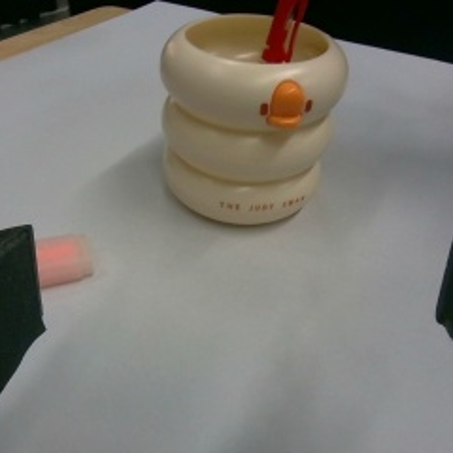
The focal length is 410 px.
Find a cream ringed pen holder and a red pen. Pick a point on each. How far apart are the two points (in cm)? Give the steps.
Cream ringed pen holder: pixel (246, 116), depth ≈ 19.9 cm
Red pen: pixel (276, 42), depth ≈ 22.8 cm
Difference in the image plane ≈ 5.3 cm
Depth difference = 22.8 - 19.9 = 2.9 cm
Straight-line distance = √(difference in the image plane² + depth difference²) = √(5.3² + 2.9²) = 6.0 cm
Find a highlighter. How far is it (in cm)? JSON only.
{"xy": [65, 267], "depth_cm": 21.3}
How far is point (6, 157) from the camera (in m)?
0.300
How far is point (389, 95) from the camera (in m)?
0.407
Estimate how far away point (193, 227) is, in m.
0.253
